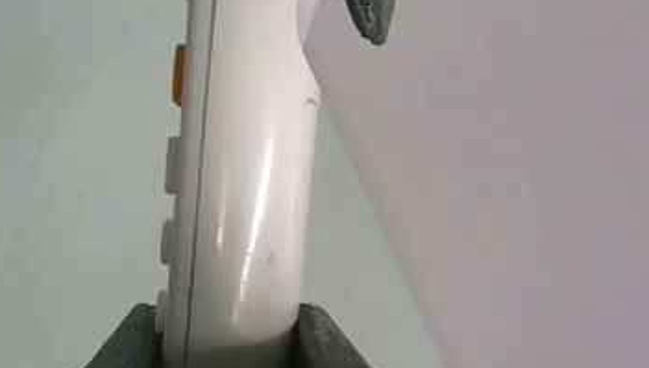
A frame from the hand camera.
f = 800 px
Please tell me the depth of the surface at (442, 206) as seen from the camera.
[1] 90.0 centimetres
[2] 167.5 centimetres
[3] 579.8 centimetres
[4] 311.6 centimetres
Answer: 1
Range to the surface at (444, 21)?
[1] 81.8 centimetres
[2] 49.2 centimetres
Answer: 1
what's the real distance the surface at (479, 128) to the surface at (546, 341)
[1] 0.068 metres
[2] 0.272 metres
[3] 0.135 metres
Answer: 2
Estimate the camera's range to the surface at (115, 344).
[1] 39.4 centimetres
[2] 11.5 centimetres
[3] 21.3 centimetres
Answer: 2
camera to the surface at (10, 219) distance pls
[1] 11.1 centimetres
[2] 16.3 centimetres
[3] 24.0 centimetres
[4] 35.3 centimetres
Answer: 4
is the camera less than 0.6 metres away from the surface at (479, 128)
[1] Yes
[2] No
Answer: 2
